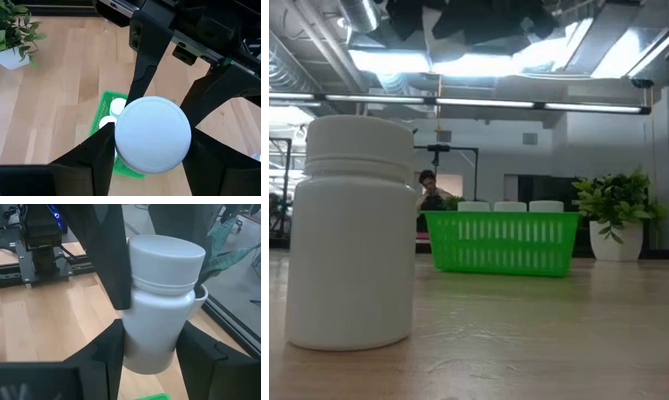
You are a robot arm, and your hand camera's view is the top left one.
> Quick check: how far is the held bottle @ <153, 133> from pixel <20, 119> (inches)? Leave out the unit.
16.0
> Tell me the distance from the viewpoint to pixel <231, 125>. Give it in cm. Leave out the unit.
40.5
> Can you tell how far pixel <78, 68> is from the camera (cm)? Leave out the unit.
47.0
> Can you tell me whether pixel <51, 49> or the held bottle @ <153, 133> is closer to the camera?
held bottle @ <153, 133>
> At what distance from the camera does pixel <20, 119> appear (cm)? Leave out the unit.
39.2
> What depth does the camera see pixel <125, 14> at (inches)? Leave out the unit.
5.5
